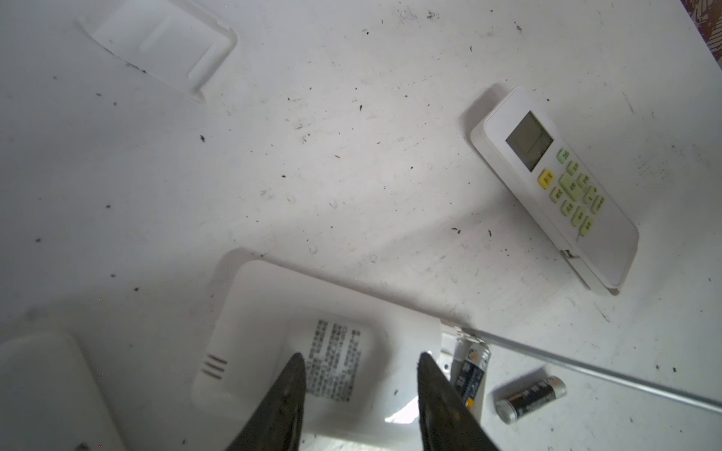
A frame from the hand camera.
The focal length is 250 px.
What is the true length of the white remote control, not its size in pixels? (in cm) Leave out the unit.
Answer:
13.1
